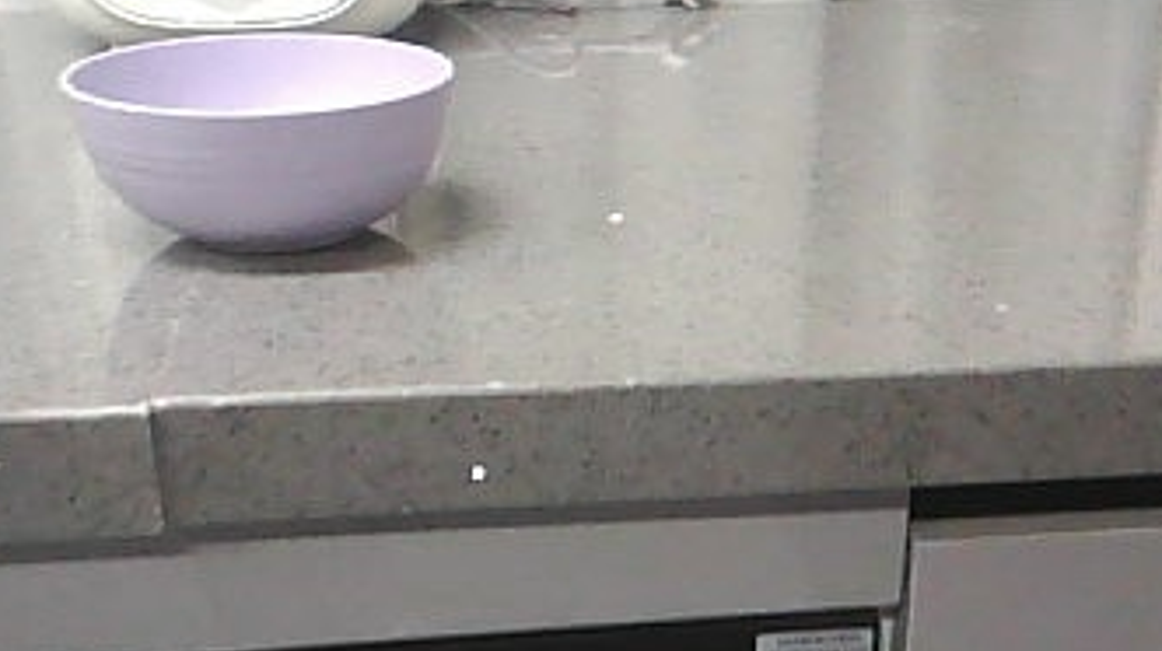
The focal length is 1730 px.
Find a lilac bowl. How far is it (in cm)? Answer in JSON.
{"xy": [250, 141], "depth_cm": 56.2}
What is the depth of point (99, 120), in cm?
57.4
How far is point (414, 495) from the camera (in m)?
0.51
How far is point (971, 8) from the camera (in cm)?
107.1
